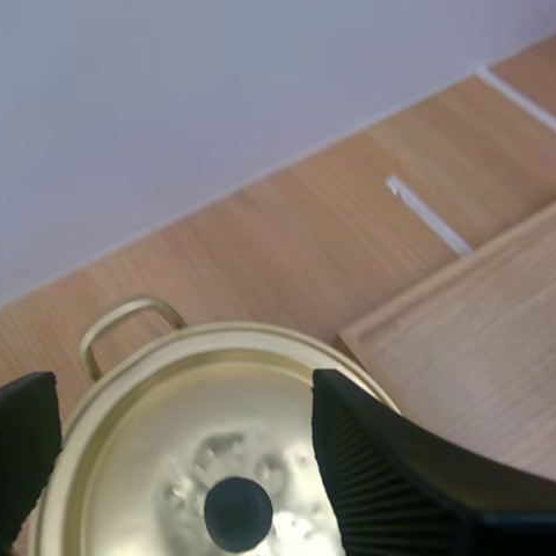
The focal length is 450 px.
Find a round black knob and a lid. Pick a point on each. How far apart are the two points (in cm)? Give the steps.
Round black knob: pixel (239, 510), depth ≈ 16.6 cm
Lid: pixel (187, 458), depth ≈ 20.0 cm
Difference in the image plane ≈ 2.4 cm
Depth difference = 20.0 - 16.6 = 3.4 cm
Straight-line distance = √(difference in the image plane² + depth difference²) = √(2.4² + 3.4²) = 4.2 cm
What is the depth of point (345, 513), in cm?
9.3
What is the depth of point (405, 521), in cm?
6.6
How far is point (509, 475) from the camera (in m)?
0.062
